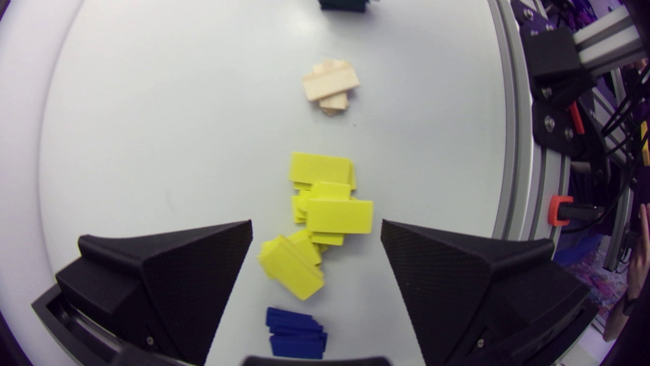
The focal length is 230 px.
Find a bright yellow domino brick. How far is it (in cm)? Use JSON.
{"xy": [337, 216], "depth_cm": 14.6}
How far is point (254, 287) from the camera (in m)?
0.184
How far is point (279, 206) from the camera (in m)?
0.181
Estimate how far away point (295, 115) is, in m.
0.180
